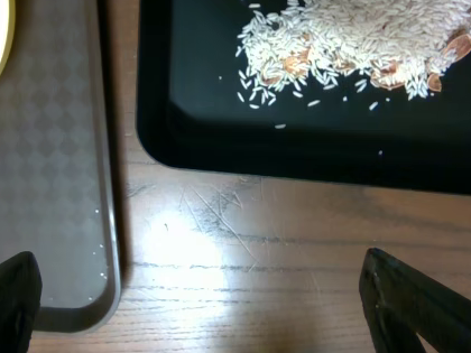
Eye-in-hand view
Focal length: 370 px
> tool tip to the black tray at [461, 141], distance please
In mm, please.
212 mm
